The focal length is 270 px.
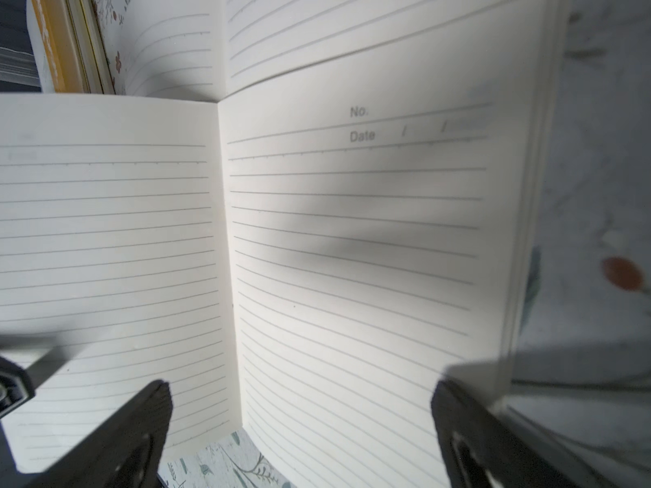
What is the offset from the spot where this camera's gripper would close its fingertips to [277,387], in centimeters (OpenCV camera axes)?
(-2.3, 3.1, 6.8)

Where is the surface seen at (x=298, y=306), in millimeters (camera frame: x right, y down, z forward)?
(-15, 30, 140)

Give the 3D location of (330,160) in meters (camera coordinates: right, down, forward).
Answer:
(0.002, -0.032, 0.112)

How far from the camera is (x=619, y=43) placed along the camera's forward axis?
0.214 ft

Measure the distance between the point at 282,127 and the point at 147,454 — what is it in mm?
123

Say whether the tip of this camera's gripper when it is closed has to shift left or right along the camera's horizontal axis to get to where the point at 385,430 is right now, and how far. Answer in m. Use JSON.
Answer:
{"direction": "right", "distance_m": 0.032}

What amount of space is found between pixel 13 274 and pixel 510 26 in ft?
0.718

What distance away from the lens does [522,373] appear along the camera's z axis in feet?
0.283

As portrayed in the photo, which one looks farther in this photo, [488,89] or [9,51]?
[9,51]

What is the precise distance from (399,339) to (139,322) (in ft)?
0.463

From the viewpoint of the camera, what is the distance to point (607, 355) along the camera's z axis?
0.075 metres

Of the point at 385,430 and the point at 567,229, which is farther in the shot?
the point at 385,430

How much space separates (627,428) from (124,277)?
0.199 m

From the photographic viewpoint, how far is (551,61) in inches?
2.82

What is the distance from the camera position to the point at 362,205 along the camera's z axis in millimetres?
108

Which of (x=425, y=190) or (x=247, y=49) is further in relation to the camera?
(x=247, y=49)

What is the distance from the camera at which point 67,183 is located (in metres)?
0.129

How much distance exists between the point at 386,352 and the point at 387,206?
0.055 meters

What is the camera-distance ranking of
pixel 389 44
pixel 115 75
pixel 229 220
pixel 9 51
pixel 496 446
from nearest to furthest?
1. pixel 496 446
2. pixel 389 44
3. pixel 229 220
4. pixel 115 75
5. pixel 9 51

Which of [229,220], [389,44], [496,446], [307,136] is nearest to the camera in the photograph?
[496,446]

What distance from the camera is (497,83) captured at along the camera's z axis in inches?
3.07

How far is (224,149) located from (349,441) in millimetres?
159

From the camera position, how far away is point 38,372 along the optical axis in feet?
0.443

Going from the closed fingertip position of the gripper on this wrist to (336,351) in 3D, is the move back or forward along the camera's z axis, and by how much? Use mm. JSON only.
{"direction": "forward", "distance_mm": 34}

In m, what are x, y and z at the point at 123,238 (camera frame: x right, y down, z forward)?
(-0.110, -0.003, 0.140)

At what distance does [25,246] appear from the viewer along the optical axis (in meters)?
0.123

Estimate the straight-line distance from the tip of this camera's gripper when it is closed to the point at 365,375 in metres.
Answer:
0.036
